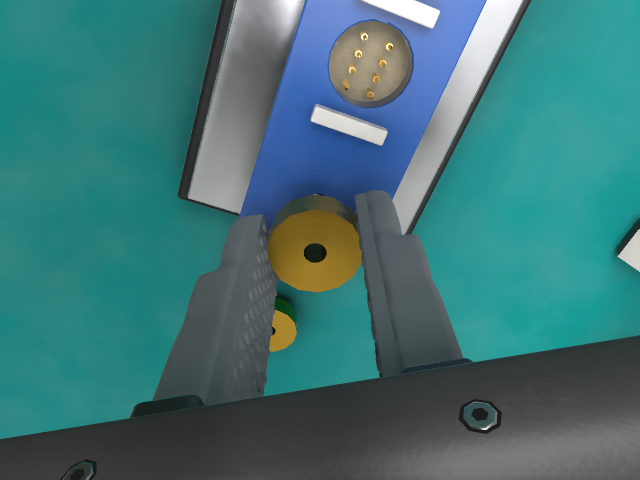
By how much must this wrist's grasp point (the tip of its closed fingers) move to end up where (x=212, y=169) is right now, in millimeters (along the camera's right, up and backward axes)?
(-40, 25, -38)

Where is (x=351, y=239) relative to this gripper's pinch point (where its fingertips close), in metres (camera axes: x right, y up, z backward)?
(0.010, -0.003, 0.013)

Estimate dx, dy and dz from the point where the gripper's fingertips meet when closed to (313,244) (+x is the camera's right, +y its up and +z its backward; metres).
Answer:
(-0.001, -0.004, 0.000)

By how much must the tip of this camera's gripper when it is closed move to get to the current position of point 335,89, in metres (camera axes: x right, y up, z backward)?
(0.006, 0.043, 0.002)

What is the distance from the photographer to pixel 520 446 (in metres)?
0.053

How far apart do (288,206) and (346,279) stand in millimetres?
28

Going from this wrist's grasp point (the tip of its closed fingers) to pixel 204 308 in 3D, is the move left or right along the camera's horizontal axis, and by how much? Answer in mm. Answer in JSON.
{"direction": "left", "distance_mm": 25}

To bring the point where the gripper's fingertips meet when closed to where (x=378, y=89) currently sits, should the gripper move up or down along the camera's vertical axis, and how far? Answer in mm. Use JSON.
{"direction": "up", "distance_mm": 46}

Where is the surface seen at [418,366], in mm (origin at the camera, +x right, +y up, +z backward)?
(16, -21, -80)

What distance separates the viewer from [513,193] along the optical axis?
0.745ft

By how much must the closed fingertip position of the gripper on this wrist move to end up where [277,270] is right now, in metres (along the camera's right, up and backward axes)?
(-0.011, -0.012, 0.008)

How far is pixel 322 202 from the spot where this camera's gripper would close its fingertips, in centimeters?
1.5

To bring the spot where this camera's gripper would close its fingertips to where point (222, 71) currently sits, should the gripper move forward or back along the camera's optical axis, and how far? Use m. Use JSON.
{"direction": "forward", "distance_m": 0.019}

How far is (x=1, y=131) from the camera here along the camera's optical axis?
0.211 m

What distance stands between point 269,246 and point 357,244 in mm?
25

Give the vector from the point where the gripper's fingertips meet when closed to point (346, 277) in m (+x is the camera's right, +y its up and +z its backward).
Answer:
(0.009, -0.014, 0.007)

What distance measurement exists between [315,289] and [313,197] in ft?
0.092

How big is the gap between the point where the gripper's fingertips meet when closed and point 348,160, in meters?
0.027

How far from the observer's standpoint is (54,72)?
19.9cm

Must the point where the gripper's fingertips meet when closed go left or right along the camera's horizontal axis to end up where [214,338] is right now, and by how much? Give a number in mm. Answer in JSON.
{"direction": "left", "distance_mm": 20}
